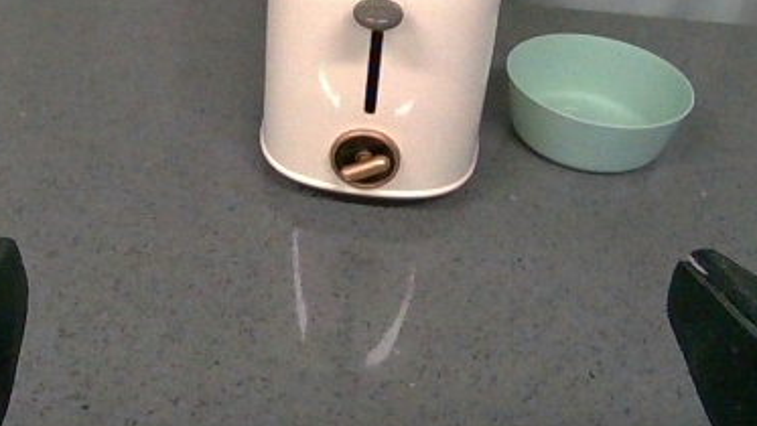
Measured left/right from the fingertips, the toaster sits 4.7 cm right.
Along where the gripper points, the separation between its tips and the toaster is 28.6 cm.
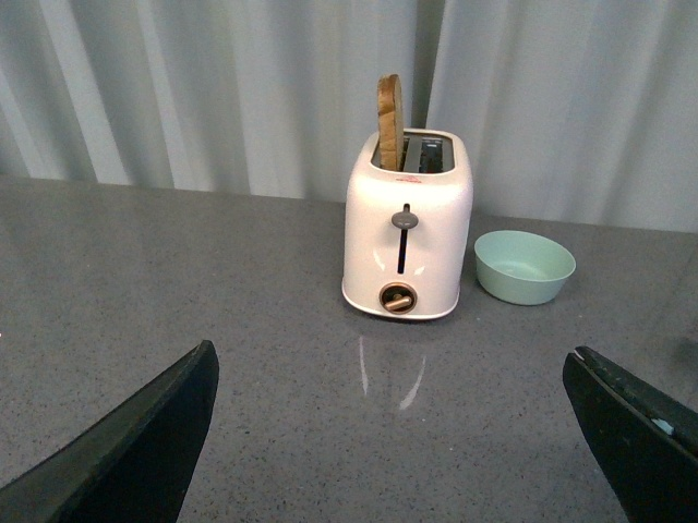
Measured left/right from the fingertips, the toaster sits 4.5 cm right.
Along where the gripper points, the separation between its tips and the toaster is 28.5 cm.
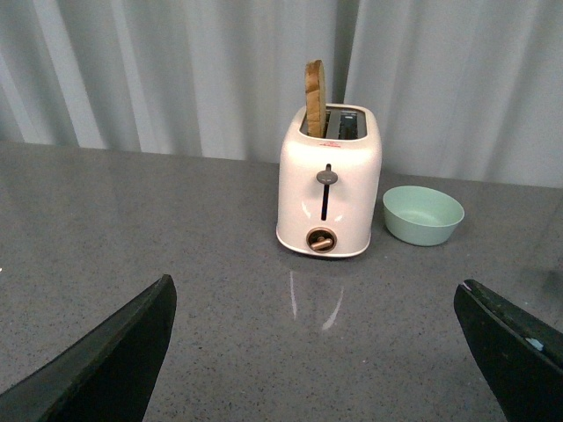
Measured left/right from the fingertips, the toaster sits 4.5 cm right.
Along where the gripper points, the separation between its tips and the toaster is 28.6 cm.
